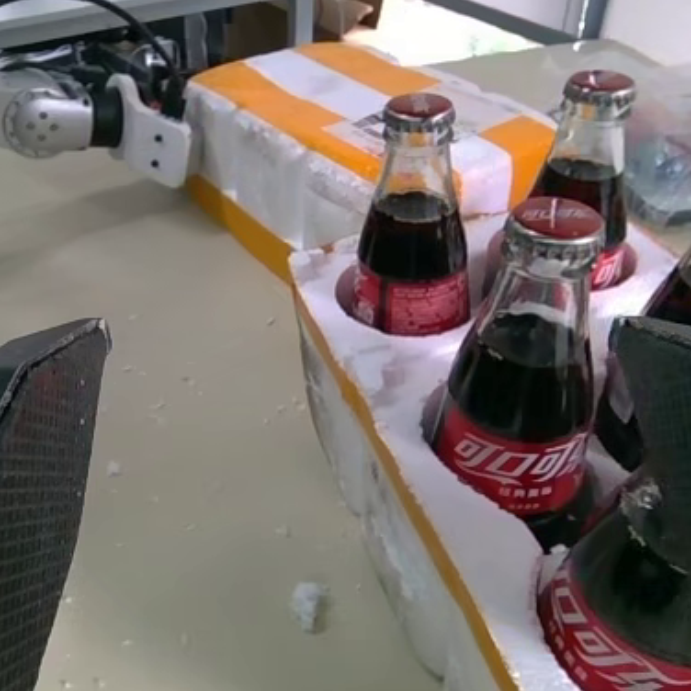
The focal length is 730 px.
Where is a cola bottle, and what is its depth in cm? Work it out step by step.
Pixel: (410, 274)
Edge pixels: (410, 94), (410, 335)
Size in pixels = 335 - 94 = 241 px
Physical size ≈ 9.9 cm
Depth = focal length · physical size / size in pixels = 730 · 9.9 / 241 = 30.0 cm
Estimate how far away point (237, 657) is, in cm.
29.2
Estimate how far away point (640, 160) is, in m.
0.547
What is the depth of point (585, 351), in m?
0.228
